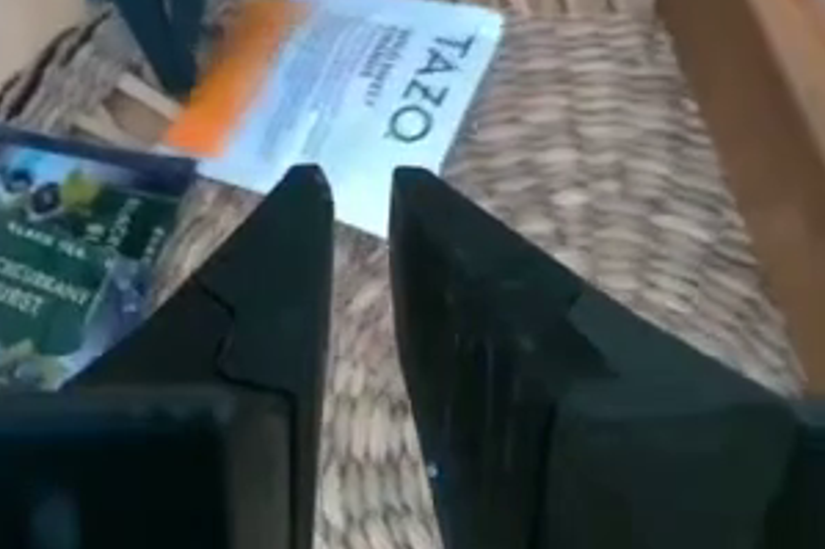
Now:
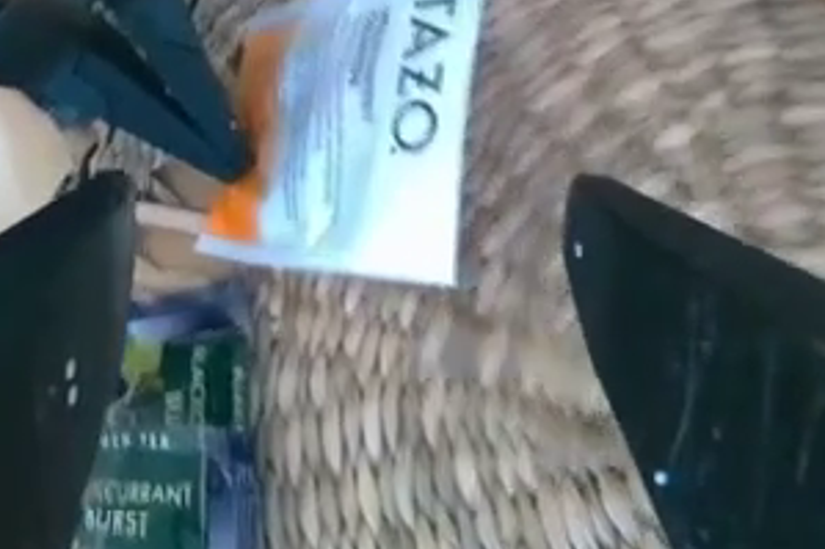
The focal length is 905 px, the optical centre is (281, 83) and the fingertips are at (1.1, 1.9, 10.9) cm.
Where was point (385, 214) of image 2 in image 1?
[356, 176]
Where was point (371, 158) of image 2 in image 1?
[362, 135]
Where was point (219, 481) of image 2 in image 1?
[113, 297]
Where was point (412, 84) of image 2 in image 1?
[418, 94]
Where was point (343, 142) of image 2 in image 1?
[338, 113]
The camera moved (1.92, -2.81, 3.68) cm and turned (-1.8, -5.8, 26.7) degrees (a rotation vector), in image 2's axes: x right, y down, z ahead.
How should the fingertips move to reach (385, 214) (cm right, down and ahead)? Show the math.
In image 1: (356, 176)
Lens distortion: small
Corrected for the turn = (356, 176) rotated by (1.8, 5.8, -26.7) degrees = (474, 84)
Parallax in y = 84 - 214 = -130 px
Pixels from centre = 84 - 83 = 1 px
Depth = (focal length × move down - pixels from centre × move ahead) / parallax = (905 × (-2.81) - 1 × 3.68) / (-130) = (-2543.05 - 3.68) / (-130) = -2546.73 / (-130) = 19.6 cm
Right of the camera = (x - centre x) × depth / focal length = (385 - 281) × 19.6 / 905 = 2.3 cm
Down from the camera = (y - centre y) × depth / focal length = (214 - 83) × 19.6 / 905 = 2.8 cm
Offset = (right, down, depth) - fingertips = (2.3, 2.8, 19.6) - (1.1, 1.9, 10.9) = (1.2, 0.9, 8.7) cm
Is that point where the fingertips would close? no
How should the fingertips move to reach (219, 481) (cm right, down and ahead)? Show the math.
In image 1: (113, 297)
Lens distortion: small
Corrected for the turn = (113, 297) rotated by (1.8, 5.8, -26.7) degrees = (309, 298)
Parallax in y = 298 - 481 = -183 px
Pixels from centre = 298 - 83 = 215 px
Depth = (focal length × move down - pixels from centre × move ahead) / parallax = (905 × (-2.81) - 215 × 3.68) / (-183) = (-2543.05 - 791.2) / (-183) = -3334.25 / (-183) = 18.2 cm
Right of the camera = (x - centre x) × depth / focal length = (219 - 281) × 18.2 / 905 = -1.2 cm
Down from the camera = (y - centre y) × depth / focal length = (481 - 83) × 18.2 / 905 = 8.0 cm
Offset = (right, down, depth) - fingertips = (-1.2, 8.0, 18.2) - (1.1, 1.9, 10.9) = (-2.3, 6.1, 7.3) cm
Is that point where the fingertips would close? no
